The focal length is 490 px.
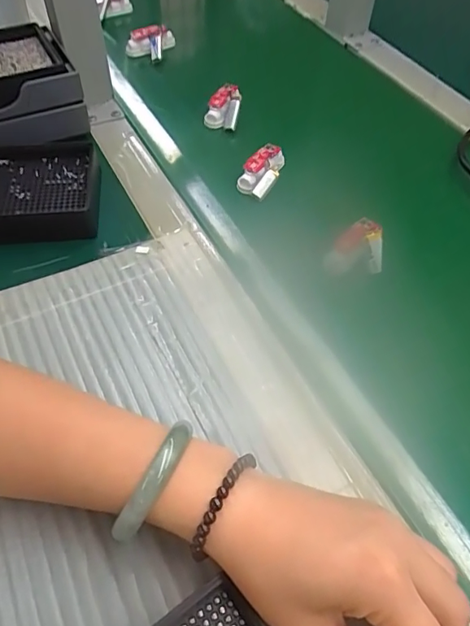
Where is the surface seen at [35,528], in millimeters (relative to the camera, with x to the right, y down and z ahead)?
(-108, 117, 265)

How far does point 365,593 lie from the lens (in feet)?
0.631

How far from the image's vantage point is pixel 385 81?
0.616 meters

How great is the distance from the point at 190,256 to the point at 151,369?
0.109 m

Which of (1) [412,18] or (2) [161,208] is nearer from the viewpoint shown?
(2) [161,208]

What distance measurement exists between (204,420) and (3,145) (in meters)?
0.302

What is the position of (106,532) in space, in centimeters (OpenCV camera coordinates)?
(-7.0, 12.0, 26.6)

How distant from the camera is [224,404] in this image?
31.3 cm

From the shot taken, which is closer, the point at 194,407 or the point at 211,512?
the point at 211,512

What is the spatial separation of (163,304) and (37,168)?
18.0 cm

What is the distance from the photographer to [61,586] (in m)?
0.249

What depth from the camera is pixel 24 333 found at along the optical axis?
0.346m

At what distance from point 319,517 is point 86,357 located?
0.189 m

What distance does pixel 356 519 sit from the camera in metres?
0.214

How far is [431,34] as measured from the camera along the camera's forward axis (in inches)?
24.53

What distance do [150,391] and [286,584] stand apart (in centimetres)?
15.0

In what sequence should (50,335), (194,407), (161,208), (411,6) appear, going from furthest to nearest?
(411,6) → (161,208) → (50,335) → (194,407)

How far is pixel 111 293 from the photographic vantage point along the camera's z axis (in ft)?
1.198

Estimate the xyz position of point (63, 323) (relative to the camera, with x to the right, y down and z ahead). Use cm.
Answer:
(-12.1, 0.8, 34.6)

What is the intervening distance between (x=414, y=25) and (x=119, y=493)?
64.7 centimetres

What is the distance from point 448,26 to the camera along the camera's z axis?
0.618m

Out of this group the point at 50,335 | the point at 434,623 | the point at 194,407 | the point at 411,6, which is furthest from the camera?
the point at 411,6

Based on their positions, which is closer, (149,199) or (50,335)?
(50,335)
